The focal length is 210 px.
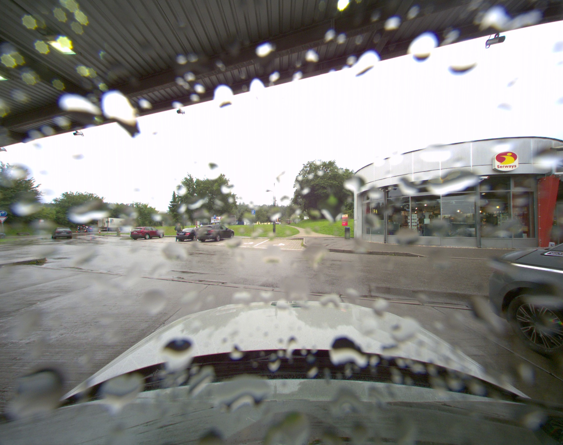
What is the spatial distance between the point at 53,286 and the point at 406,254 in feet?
39.2

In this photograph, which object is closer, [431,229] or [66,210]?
[431,229]

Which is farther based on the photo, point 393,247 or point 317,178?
point 317,178

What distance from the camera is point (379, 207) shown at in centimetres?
2168

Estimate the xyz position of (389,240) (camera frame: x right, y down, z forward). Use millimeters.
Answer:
(6778, 1251, 13644)

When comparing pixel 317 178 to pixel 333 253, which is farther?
pixel 317 178

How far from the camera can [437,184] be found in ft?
38.7

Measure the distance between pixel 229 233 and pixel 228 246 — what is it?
717cm

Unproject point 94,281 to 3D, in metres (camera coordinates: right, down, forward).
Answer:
(-5.21, 1.61, 5.74)

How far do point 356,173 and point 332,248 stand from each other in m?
8.50

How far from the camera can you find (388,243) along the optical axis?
13721 millimetres

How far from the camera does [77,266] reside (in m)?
8.18

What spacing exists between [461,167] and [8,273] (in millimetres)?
19052

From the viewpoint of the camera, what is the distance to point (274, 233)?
76.6 feet

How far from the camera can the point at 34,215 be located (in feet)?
138

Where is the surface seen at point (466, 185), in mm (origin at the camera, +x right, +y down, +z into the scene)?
(11415, -2215, 13272)

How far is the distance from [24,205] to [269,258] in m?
56.8

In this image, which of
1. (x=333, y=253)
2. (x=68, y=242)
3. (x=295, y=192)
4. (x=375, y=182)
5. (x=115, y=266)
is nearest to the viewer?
(x=115, y=266)

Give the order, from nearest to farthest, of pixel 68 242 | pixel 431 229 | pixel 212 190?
1. pixel 431 229
2. pixel 68 242
3. pixel 212 190

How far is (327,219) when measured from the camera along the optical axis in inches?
1655

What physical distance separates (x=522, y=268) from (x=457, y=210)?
2058 centimetres

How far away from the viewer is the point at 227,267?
298 inches

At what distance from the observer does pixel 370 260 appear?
8340 mm
